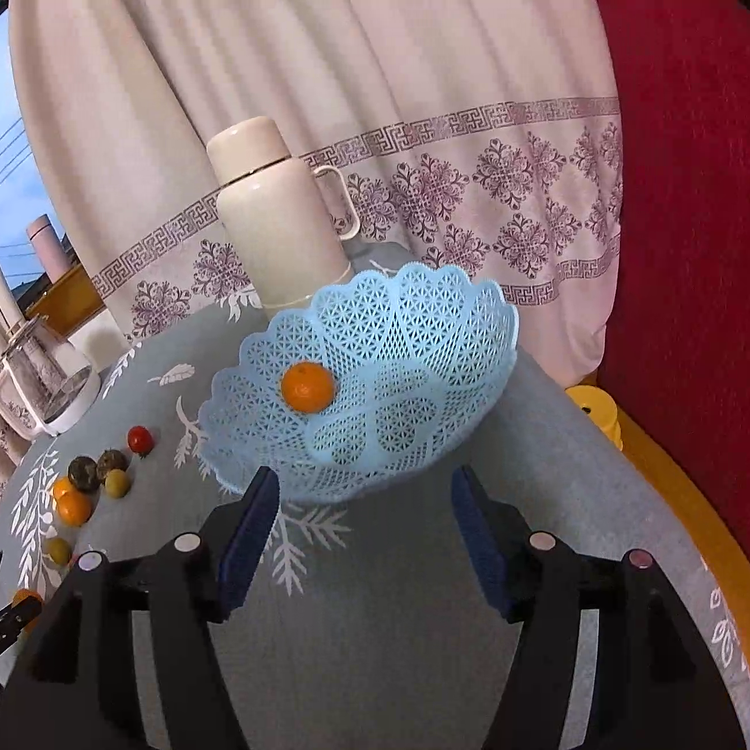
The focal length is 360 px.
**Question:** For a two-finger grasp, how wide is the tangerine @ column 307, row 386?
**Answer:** roughly 4.0 centimetres

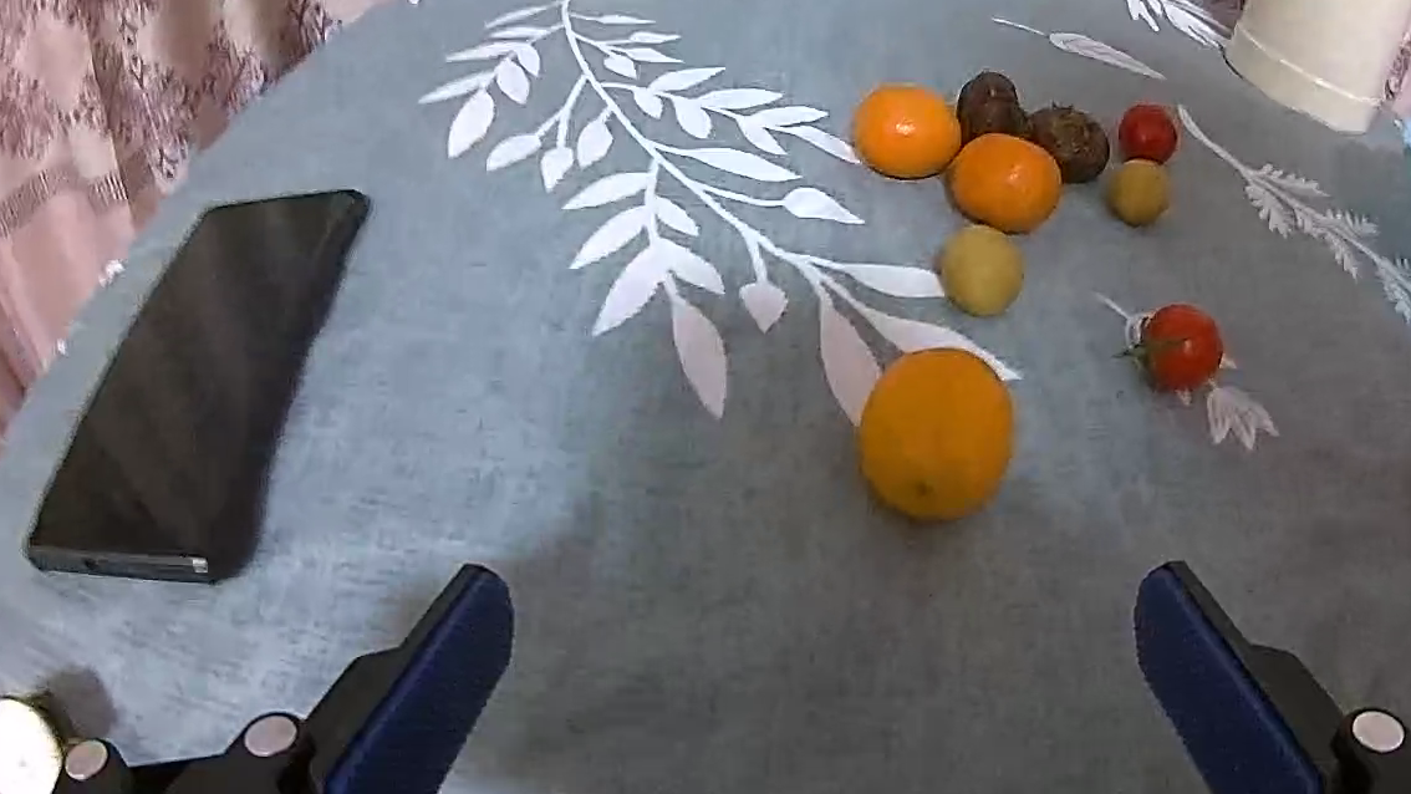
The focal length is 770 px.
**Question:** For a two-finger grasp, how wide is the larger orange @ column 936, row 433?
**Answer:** roughly 3.7 centimetres

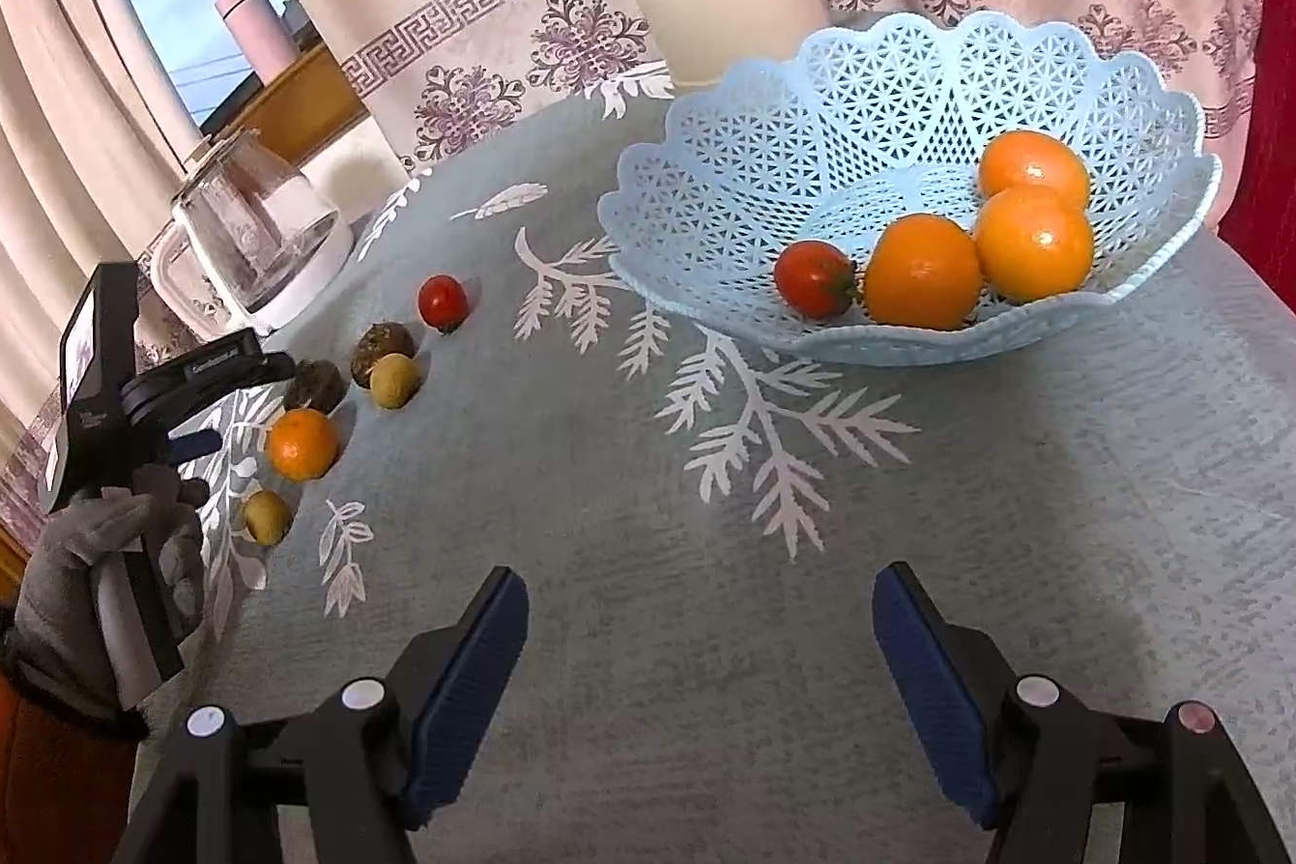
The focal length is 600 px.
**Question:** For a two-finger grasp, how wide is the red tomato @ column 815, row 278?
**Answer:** roughly 2.9 centimetres

